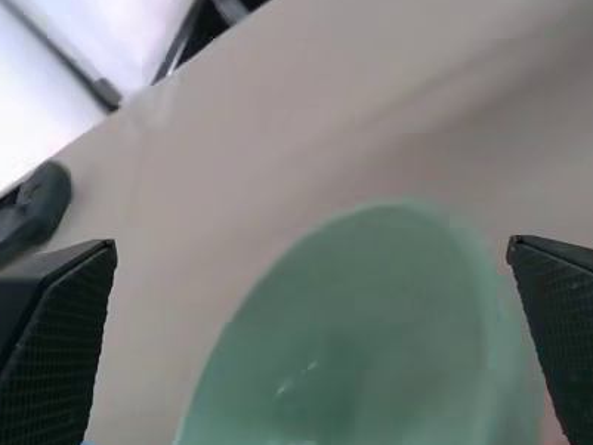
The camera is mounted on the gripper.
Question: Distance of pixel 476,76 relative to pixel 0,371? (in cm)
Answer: about 33.0 cm

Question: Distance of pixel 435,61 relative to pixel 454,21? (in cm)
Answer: about 3.8 cm

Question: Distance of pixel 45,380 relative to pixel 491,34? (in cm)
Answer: about 35.0 cm

